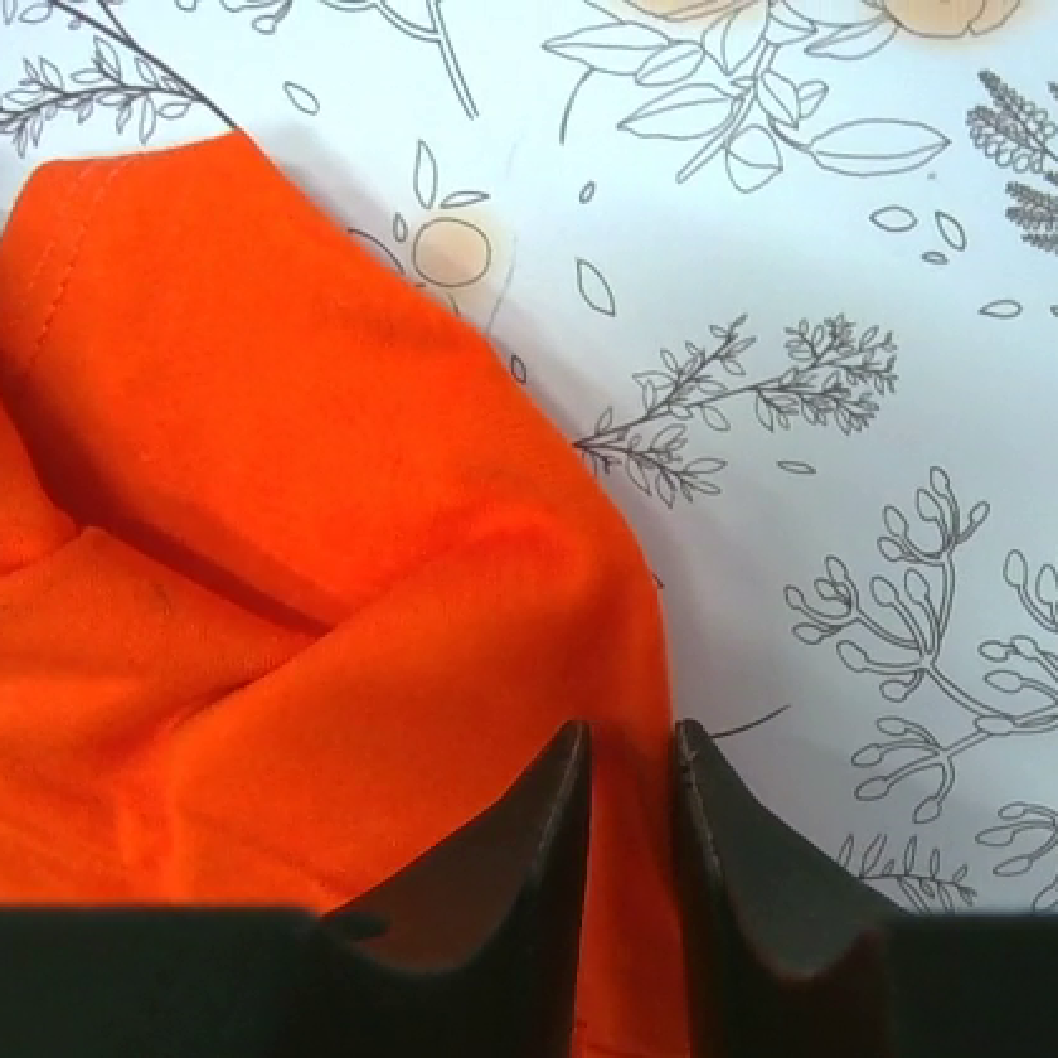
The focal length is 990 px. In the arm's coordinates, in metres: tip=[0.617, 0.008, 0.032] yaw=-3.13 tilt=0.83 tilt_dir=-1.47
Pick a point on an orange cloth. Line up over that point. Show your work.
Orange cloth: pixel (225, 578)
Going straight down, the gripper lands at: (631, 738)
Gap right in the picture: about -0.068 m
Gap up in the picture: about 0.024 m
Picture right, in the arm's axes = (cos(yaw), sin(yaw)) = (cos(-3.13), sin(-3.13)) = (-1.000, -0.012)
Picture up, in the arm's axes = (-sin(yaw), cos(yaw)) = (0.012, -1.000)
Move = gap right * picture right + gap up * picture up = -0.068 * (-1.000, -0.012) + 0.024 * (0.012, -1.000) = (0.068, -0.023) m
Target = tip + move = (0.617, 0.008) + (0.068, -0.023) = (0.685, -0.015) m
Distance to move = sqrt(0.068^2 + (-0.023)^2) = 0.072 m
Already lined up (within 0.02 m)? 0.072 >= 0.02, so no
